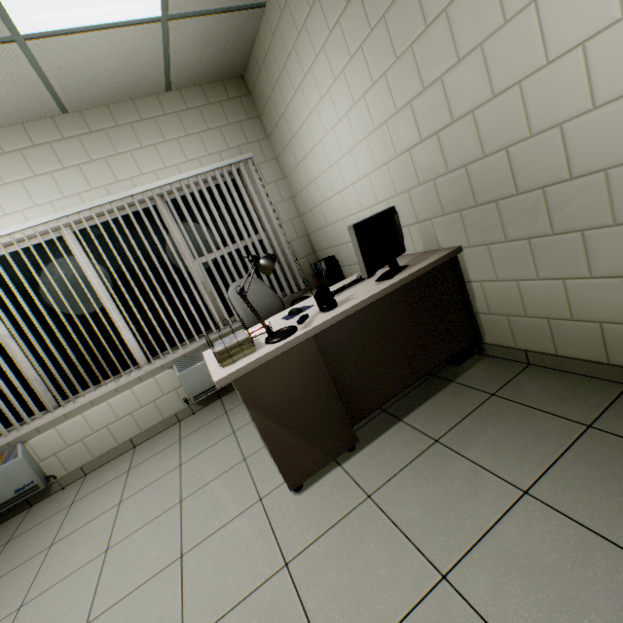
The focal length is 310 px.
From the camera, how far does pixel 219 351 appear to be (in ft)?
5.48

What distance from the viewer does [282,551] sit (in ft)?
5.02

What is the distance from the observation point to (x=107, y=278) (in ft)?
11.1

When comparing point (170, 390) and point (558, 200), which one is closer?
point (558, 200)

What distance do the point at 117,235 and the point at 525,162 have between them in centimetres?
343

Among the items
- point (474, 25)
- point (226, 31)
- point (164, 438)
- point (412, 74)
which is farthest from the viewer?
point (164, 438)

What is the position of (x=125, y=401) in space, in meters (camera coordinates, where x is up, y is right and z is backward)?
(-0.97, -2.01, -3.37)

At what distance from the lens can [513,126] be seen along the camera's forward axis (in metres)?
1.55

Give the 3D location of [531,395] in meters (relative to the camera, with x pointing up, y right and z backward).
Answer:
(-0.49, 1.28, -1.82)

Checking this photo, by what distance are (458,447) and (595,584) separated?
2.36 ft

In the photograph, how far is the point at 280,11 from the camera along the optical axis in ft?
8.57

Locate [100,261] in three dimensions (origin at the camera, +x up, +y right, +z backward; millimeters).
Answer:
(539, -2268, -3352)

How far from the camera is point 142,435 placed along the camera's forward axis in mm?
3434

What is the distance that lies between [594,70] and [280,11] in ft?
8.21

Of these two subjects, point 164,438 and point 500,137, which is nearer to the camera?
point 500,137

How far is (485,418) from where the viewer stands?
180 centimetres

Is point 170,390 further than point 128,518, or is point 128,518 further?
point 170,390

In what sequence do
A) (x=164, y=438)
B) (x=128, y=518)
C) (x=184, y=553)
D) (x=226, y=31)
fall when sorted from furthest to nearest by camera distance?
(x=164, y=438), (x=226, y=31), (x=128, y=518), (x=184, y=553)

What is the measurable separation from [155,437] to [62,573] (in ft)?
4.79

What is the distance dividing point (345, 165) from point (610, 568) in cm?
288

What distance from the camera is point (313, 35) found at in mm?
2420

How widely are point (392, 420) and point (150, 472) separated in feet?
7.21

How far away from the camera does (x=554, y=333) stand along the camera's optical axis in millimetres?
1855
